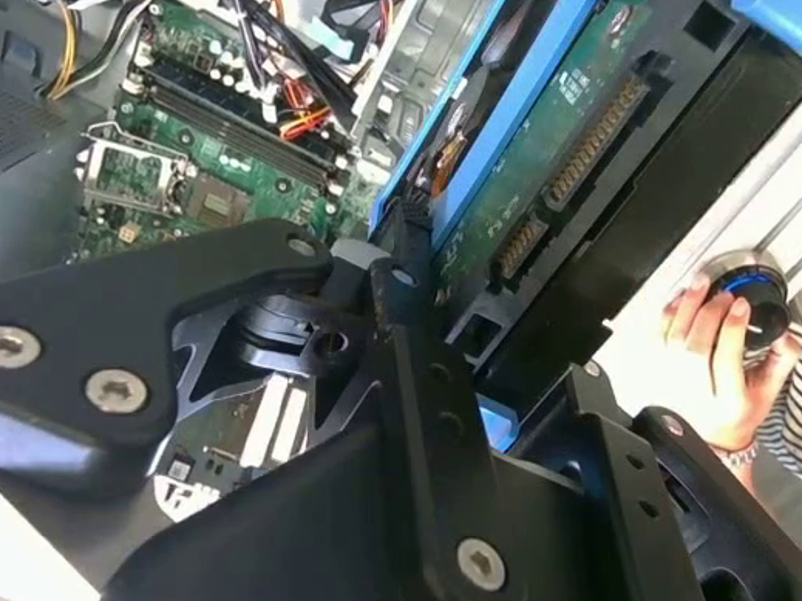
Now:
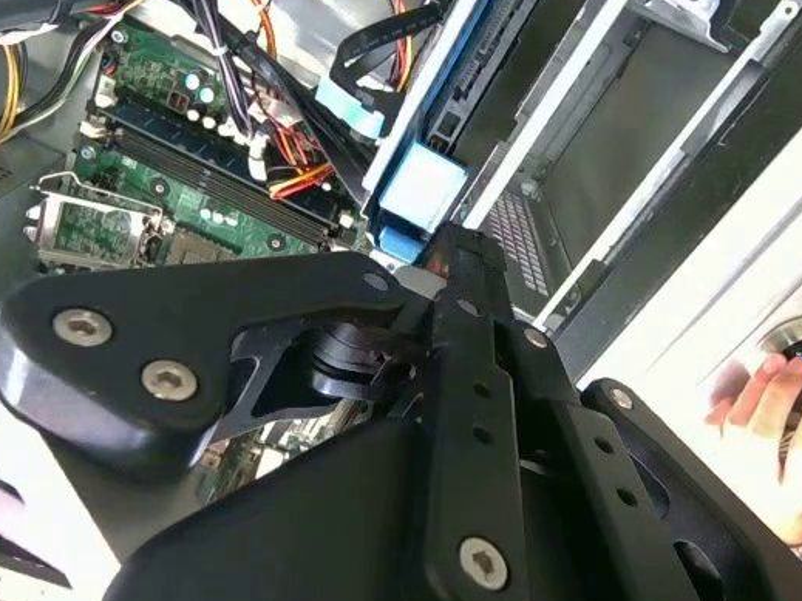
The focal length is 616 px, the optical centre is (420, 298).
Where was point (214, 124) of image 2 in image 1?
[232, 82]
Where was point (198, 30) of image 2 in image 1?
[220, 3]
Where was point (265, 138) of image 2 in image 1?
[275, 87]
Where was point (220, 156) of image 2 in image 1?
[237, 108]
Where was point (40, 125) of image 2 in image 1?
[88, 85]
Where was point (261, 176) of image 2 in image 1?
[273, 119]
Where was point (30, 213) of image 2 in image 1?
[79, 157]
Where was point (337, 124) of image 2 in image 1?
[334, 76]
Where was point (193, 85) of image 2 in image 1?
[216, 50]
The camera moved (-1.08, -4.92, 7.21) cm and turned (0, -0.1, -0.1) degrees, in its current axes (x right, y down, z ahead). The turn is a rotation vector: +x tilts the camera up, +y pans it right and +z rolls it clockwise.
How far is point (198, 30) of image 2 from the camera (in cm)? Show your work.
Match in image 1: (220, 3)
Lens distortion: small
With the camera's turn undone = (220, 3) rotated by (0, 0.1, 0.1) degrees = (222, 3)
Shift in y = 3 - 30 = -27 px
Pixels from centre = 3 - 298 = -295 px
Depth = (focal length * move down - pixels from centre * move ahead) / shift = (616 * (-4.92) - (-295) * 7.21) / (-27) = (-3030.72 - (-2126.95)) / (-27) = -903.77 / (-27) = 33.5 cm
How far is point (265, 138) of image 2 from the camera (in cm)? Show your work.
Match in image 1: (275, 87)
Lens distortion: small
With the camera's turn undone = (275, 87) rotated by (0, 0.1, 0.1) degrees = (277, 87)
Shift in y = 87 - 138 = -51 px
Pixels from centre = 87 - 298 = -211 px
Depth = (focal length * move down - pixels from centre * move ahead) / shift = (616 * (-4.92) - (-211) * 7.21) / (-51) = (-3030.72 - (-1521.31)) / (-51) = -1509.41 / (-51) = 29.6 cm
